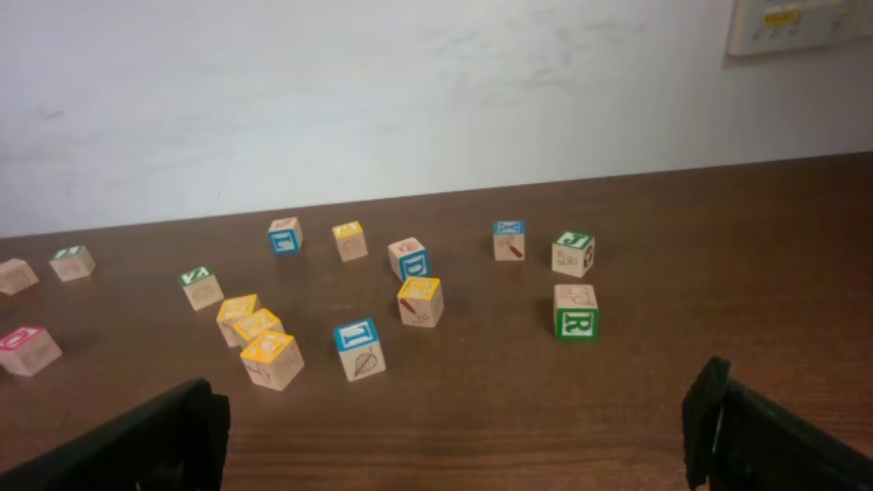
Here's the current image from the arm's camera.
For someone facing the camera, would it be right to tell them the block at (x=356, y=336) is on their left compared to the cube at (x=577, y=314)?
no
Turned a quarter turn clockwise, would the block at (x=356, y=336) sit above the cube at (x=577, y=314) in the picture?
yes
